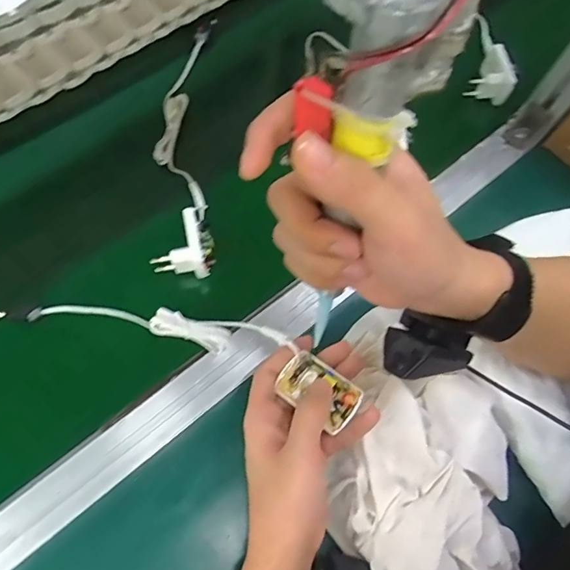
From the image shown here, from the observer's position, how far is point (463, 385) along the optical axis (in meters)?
0.36

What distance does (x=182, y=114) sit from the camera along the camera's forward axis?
0.49m

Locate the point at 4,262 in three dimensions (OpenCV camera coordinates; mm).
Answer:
(-298, -23, 474)

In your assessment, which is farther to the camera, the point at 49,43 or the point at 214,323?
the point at 49,43

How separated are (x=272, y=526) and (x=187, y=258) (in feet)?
0.75

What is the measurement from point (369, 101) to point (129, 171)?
385 millimetres

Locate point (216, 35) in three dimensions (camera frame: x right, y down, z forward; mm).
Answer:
(-82, -299, 545)

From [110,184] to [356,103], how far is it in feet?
1.28

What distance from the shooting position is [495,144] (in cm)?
51.3

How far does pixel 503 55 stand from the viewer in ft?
1.71

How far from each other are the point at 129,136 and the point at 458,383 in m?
0.42

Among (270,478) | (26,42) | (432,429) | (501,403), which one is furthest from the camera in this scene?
(26,42)

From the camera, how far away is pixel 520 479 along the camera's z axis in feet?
1.21

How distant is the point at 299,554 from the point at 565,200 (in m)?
0.44

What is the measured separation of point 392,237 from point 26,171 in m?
0.45

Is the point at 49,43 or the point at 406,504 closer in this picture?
the point at 406,504

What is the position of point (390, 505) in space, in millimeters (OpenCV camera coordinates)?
(72, 151, 308)

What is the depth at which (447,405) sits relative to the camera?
34.1cm

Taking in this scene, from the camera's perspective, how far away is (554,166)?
0.50 m

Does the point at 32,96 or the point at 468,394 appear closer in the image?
the point at 468,394

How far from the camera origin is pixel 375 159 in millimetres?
187

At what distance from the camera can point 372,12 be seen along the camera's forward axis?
0.459 ft

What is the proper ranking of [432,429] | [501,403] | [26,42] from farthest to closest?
[26,42] > [501,403] > [432,429]
